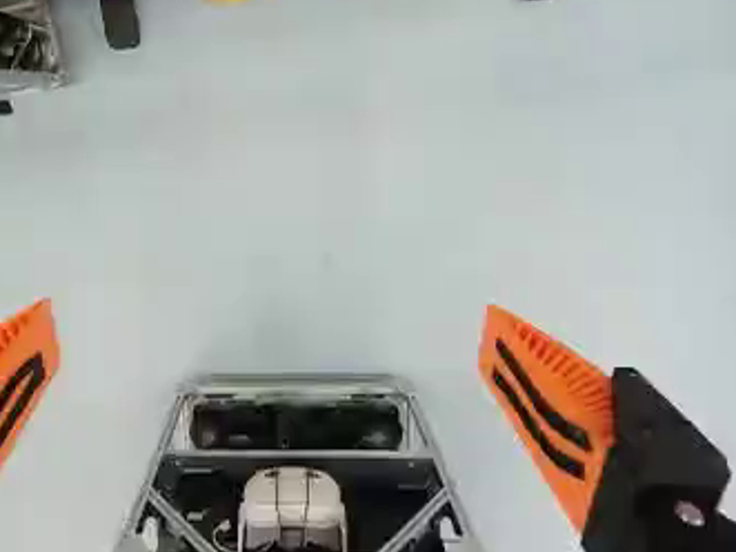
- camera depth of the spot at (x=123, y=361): 123 cm
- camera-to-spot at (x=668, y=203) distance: 128 cm
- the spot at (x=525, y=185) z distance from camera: 122 cm
